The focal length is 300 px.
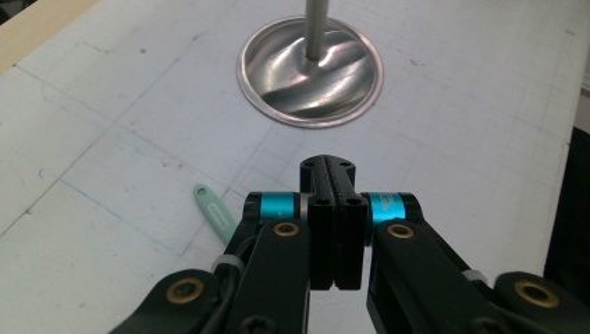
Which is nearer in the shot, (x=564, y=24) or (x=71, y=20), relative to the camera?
(x=71, y=20)

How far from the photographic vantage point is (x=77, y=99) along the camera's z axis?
0.281 metres

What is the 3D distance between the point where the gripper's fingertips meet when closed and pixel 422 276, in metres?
0.061

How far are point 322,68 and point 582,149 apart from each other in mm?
346

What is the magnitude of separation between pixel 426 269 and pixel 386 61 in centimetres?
29.8

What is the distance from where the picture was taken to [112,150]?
0.259 metres

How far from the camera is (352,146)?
269 mm

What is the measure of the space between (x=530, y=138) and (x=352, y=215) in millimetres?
298

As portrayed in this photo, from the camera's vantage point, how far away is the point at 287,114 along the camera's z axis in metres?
0.277

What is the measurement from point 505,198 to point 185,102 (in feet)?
0.975

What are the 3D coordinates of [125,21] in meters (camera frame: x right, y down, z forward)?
(-0.183, -0.158, 0.326)

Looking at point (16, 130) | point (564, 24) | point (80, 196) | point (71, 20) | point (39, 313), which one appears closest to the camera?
point (39, 313)

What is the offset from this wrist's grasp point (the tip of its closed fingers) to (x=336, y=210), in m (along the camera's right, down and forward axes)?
(0.000, 0.004, -0.038)

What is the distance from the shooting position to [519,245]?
9.36 inches

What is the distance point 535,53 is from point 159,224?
41.6 cm

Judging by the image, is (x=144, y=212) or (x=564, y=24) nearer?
(x=144, y=212)

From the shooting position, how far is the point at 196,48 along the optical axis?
0.313 meters

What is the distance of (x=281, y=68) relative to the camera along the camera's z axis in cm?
29.8

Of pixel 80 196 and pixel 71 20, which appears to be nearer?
pixel 80 196

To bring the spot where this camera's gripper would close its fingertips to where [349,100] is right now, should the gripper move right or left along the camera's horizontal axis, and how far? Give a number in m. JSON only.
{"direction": "right", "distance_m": 0.042}

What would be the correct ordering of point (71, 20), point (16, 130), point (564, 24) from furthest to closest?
point (564, 24), point (71, 20), point (16, 130)

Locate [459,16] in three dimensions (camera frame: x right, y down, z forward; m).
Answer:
(0.194, -0.175, 0.349)

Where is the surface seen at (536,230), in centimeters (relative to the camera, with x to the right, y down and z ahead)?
(19.8, 5.3, 24.3)

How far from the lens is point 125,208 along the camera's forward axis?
0.238 metres

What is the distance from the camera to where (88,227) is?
9.06 inches

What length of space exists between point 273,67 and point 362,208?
25.4 centimetres

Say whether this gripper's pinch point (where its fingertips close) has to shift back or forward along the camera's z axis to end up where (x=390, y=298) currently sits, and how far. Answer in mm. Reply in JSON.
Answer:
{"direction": "back", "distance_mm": 49}
